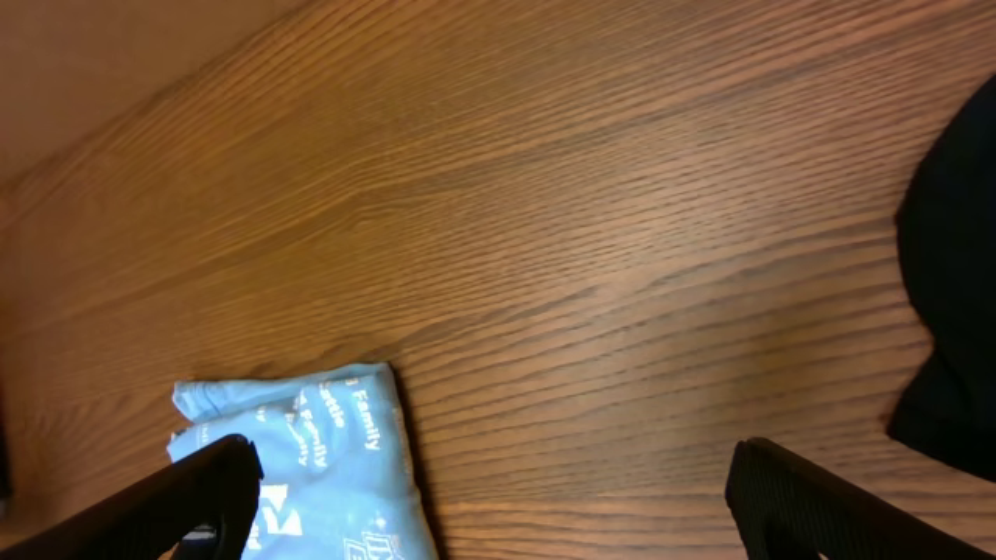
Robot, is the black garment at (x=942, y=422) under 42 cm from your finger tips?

Yes.

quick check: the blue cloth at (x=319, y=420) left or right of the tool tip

left

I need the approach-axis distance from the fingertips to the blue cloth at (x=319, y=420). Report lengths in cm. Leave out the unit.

19.5

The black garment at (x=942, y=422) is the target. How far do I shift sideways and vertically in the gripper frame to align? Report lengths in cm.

20.5 to the right, then 8.4 down

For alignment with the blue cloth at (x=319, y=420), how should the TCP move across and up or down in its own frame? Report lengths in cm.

11.8 to the left, then 15.6 down

